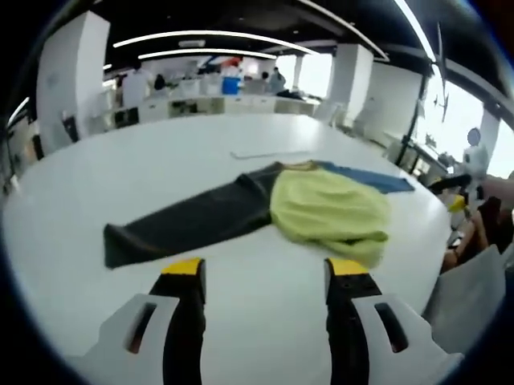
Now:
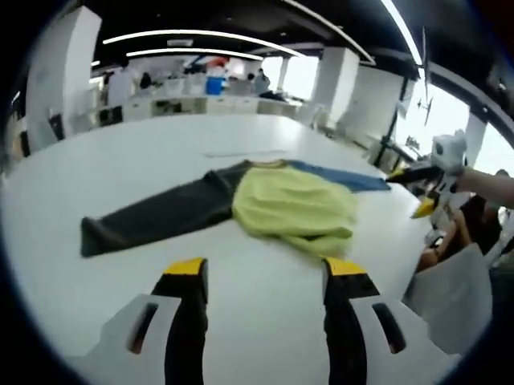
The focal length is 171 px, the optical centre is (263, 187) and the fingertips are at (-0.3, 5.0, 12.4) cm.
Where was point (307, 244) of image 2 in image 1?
[347, 249]
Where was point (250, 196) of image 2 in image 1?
[286, 200]
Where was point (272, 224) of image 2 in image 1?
[315, 229]
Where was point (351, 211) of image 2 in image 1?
[386, 213]
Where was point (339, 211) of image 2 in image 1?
[375, 214]
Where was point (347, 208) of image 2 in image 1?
[381, 210]
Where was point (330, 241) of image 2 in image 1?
[368, 245]
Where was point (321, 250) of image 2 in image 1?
[360, 254]
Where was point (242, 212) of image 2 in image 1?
[281, 217]
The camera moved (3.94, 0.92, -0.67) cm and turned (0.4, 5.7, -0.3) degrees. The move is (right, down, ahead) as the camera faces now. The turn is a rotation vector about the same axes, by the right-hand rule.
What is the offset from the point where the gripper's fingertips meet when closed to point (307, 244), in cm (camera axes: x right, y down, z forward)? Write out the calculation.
In image 1: (347, 249)
Lens distortion: too large to triangulate
Depth ≈ 24.7 cm
Right of the camera ≈ 6.8 cm
Down from the camera ≈ 8.8 cm
From the fingertips = (right, down, depth) − fingertips = (6.8, 8.8, 24.7) − (-0.3, 5.0, 12.4) = (7.1, 3.8, 12.3) cm
Would closing now pinch that exact spot? no
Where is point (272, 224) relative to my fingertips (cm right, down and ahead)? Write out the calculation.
In image 1: (315, 229)
Lens distortion: too large to triangulate
Depth ≈ 28.3 cm
Right of the camera = (x − centre x) × depth ÷ focal length = (272 − 263) × 28.3 ÷ 171 = 1.5 cm
Down from the camera = (y − centre y) × depth ÷ focal length = (224 − 187) × 28.3 ÷ 171 = 6.1 cm
From the fingertips = (right, down, depth) − fingertips = (1.5, 6.1, 28.3) − (-0.3, 5.0, 12.4) = (1.8, 1.1, 15.9) cm
Would closing now pinch that exact spot? no
